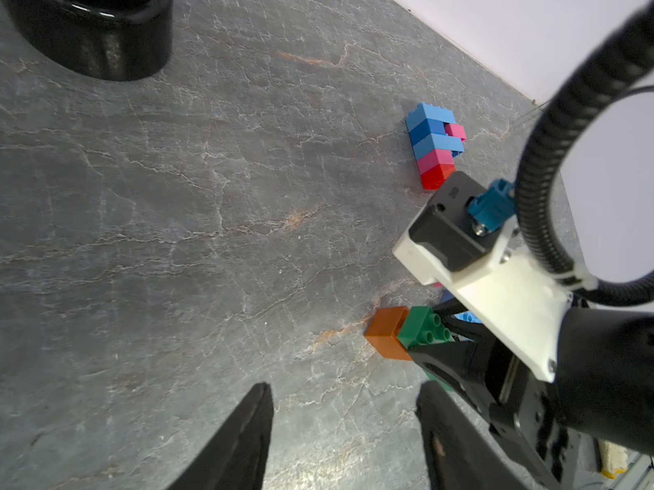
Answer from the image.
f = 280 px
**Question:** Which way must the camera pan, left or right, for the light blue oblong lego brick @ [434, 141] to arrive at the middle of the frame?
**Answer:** Right

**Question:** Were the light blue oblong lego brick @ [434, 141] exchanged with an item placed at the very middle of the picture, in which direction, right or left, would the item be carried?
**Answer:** Right

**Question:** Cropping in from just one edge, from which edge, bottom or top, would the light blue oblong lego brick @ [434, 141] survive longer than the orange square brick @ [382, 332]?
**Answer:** Bottom

